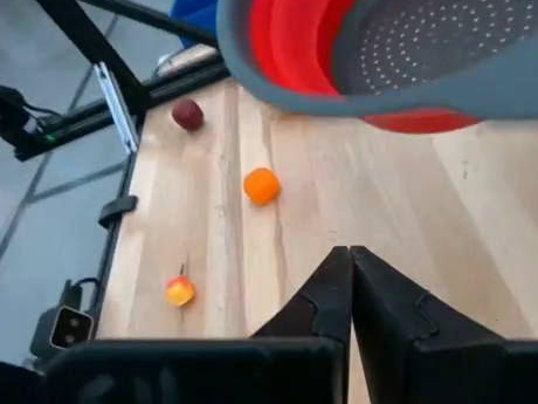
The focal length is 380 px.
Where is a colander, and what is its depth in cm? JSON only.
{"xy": [423, 57], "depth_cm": 18.3}
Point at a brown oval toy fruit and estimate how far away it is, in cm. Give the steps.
Position in the image: (187, 116)
Endpoints: (176, 103), (200, 127)
Apparent size = √((200 − 176)² + (127 − 103)²) = 34 px
Actual size ≈ 5.1 cm
Depth = focal length × actual size / apparent size = 380 × 5.1 / 34 = 57.0 cm
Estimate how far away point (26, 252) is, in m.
1.94
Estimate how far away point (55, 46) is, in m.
3.34
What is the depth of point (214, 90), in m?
0.65
